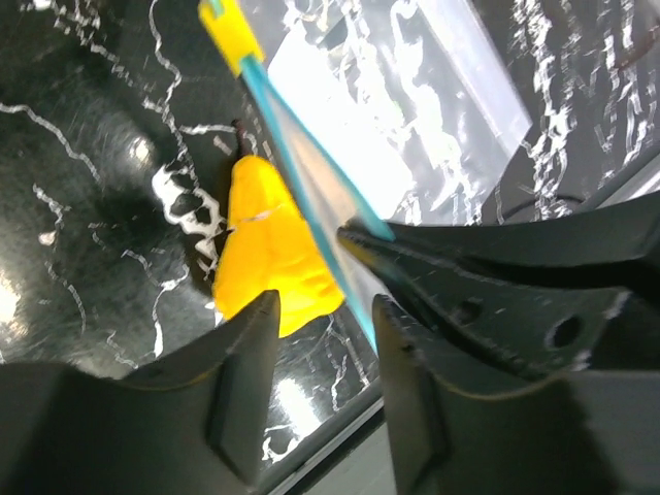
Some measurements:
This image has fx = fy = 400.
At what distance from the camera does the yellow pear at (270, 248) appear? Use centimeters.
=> around 18.0 centimeters
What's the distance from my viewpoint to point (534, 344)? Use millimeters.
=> around 87 millimeters
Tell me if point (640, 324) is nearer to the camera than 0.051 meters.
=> no
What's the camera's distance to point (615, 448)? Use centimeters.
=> around 3.2 centimeters
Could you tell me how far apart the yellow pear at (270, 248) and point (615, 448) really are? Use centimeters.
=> around 15.7 centimeters
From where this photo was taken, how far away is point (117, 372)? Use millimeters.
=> around 205 millimeters
